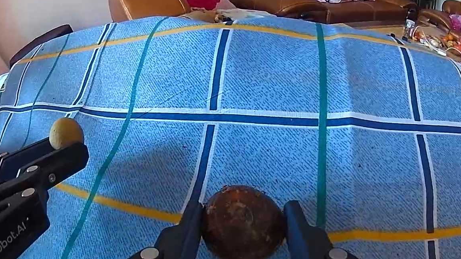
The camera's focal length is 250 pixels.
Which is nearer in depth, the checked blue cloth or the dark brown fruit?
The dark brown fruit
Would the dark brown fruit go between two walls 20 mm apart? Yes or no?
No
